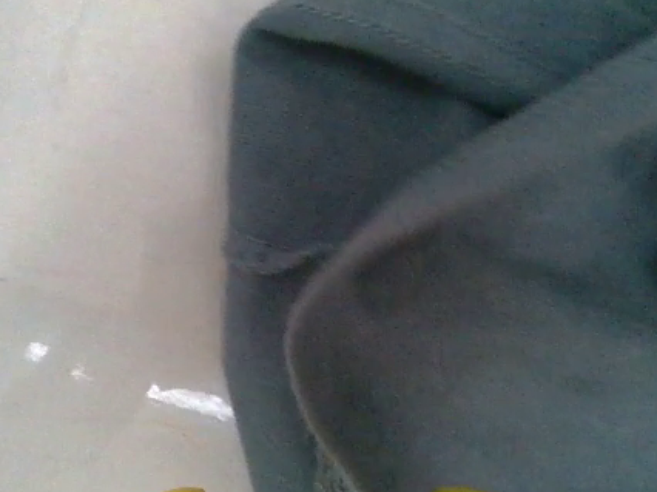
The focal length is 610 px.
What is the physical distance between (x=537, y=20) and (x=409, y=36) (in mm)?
21

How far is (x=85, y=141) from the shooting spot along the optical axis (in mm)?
112

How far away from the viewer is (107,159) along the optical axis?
114 millimetres

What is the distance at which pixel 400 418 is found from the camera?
0.360 feet

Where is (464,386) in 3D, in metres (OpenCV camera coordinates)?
(0.025, 0.026, 0.111)

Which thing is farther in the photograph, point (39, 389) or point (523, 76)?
point (39, 389)

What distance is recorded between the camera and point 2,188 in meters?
0.11

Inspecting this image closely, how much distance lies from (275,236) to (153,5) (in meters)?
0.05

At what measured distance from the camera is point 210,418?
12.6 cm

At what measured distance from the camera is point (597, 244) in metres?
0.10

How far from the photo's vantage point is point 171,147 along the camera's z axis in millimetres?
114

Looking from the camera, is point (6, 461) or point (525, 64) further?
point (6, 461)

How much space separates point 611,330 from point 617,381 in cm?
1.1

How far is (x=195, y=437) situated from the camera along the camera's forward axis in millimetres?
127

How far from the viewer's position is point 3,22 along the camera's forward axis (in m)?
0.11

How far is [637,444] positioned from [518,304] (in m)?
0.04

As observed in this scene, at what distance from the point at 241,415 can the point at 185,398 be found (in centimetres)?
1.4

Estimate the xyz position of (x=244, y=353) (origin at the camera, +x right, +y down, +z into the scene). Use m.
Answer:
(-0.016, 0.021, 0.115)

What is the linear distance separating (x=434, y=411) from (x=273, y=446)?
0.106 feet

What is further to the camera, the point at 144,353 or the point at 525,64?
the point at 144,353

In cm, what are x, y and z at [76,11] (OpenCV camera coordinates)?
(-4.4, -4.1, 10.8)
